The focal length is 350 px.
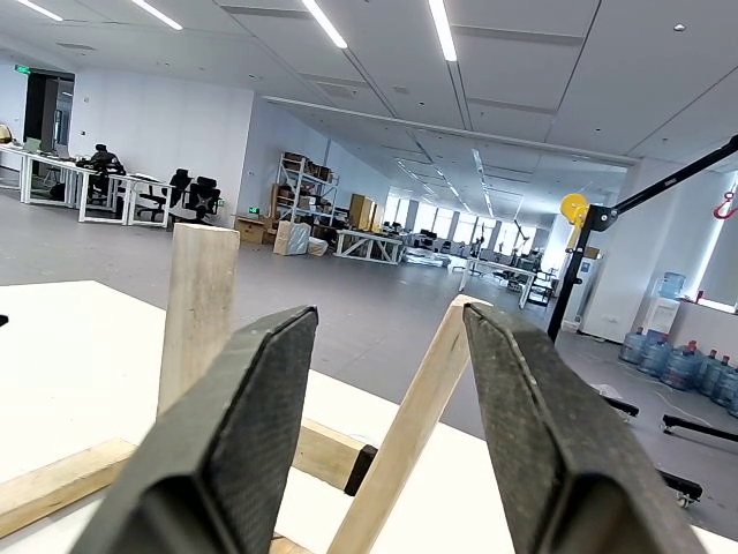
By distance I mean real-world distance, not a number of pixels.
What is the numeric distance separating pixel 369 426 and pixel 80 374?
1.162 feet

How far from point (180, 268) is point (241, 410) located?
0.577ft

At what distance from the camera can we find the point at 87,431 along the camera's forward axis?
33.8 cm

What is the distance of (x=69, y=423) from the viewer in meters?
0.343

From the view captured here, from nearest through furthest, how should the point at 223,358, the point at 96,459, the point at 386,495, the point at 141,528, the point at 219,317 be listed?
the point at 141,528
the point at 223,358
the point at 386,495
the point at 219,317
the point at 96,459

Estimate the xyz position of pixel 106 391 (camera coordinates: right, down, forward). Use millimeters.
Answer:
(-311, 110, 399)

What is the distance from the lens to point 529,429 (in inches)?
2.42

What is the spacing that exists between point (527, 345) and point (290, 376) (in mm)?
53

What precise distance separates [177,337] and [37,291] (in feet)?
2.048

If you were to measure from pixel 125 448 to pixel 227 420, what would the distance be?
34.3 cm

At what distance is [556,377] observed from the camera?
6.3 centimetres

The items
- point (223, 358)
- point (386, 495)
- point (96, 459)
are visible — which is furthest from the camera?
point (96, 459)

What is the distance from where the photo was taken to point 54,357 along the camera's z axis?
439mm

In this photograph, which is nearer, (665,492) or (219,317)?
(665,492)

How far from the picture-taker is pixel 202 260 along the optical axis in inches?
8.03

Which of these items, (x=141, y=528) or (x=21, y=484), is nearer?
(x=141, y=528)

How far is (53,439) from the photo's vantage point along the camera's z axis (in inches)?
12.53

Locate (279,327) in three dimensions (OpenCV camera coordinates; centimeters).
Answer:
(-2.2, 0.7, 7.9)

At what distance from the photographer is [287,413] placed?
0.081m

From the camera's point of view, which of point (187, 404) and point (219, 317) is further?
point (219, 317)

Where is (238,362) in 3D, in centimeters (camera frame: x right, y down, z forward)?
(-2.7, 1.3, 6.7)

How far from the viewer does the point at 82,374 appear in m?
0.419

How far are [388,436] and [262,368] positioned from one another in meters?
0.112
